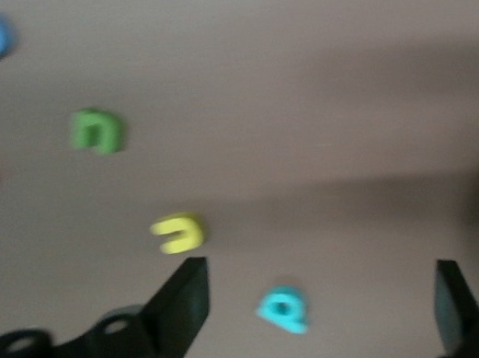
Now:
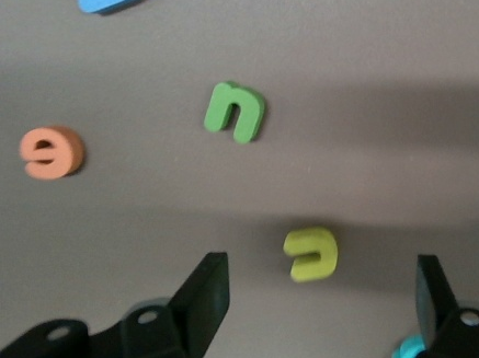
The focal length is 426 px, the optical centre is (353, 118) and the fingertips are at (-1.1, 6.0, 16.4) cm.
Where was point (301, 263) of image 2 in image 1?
[169, 240]
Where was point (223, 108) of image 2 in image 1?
[85, 130]
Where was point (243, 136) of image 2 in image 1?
[107, 148]
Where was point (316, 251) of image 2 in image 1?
[180, 230]
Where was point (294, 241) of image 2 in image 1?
[158, 225]
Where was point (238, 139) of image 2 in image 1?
[103, 151]
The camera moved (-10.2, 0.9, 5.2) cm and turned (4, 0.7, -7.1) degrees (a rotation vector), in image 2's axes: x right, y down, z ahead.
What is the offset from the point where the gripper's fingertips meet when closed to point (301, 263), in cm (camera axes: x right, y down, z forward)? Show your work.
Same point in image 1: (169, 240)
Lens distortion: small
Corrected for the turn = (169, 240) rotated by (-4, -0.7, 7.1) degrees = (143, 249)
Parallax in x = 143 - 301 = -158 px
Pixels from centre = 143 - 353 = -210 px
Depth = (focal length * move right - pixels from centre * move ahead) / parallax = (426 * (-10.2) - (-210) * 5.2) / (-158) = (-4345.2 - (-1092)) / (-158) = -3253.2 / (-158) = 20.6 cm
Right of the camera = (x - centre x) * depth / focal length = (301 - 353) * 20.6 / 426 = -2.5 cm
Down from the camera = (y - centre y) * depth / focal length = (263 - 118) * 20.6 / 426 = 7.0 cm
From the fingertips = (right, down, depth) - fingertips = (-2.5, 7.0, 20.6) - (-1.1, 6.0, 16.4) = (-1.4, 1.0, 4.2) cm
Between the fingers? no
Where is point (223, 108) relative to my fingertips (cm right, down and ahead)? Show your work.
Same point in image 1: (85, 130)
Lens distortion: small
Corrected for the turn = (85, 130) rotated by (-4, -0.7, 7.1) degrees = (76, 126)
Parallax in x = 76 - 223 = -147 px
Pixels from centre = 76 - 353 = -277 px
Depth = (focal length * move right - pixels from centre * move ahead) / parallax = (426 * (-10.2) - (-277) * 5.2) / (-147) = (-4345.2 - (-1440.4)) / (-147) = -2904.8 / (-147) = 19.8 cm
Right of the camera = (x - centre x) * depth / focal length = (223 - 353) * 19.8 / 426 = -6.0 cm
Down from the camera = (y - centre y) * depth / focal length = (108 - 118) * 19.8 / 426 = -0.5 cm
From the fingertips = (right, down, depth) - fingertips = (-6.0, -0.5, 19.8) - (-1.1, 6.0, 16.4) = (-4.9, -6.5, 3.4) cm
Between the fingers? no
